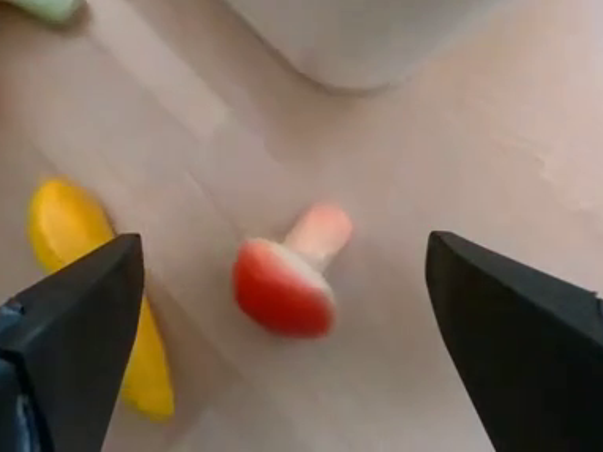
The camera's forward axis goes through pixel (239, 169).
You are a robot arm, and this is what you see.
- Using the camera's axis convention (x right, y down, z forward), give the vector in mm that goes from the gripper's fingertips to the tiny red mushroom.
= (0, 9, 10)
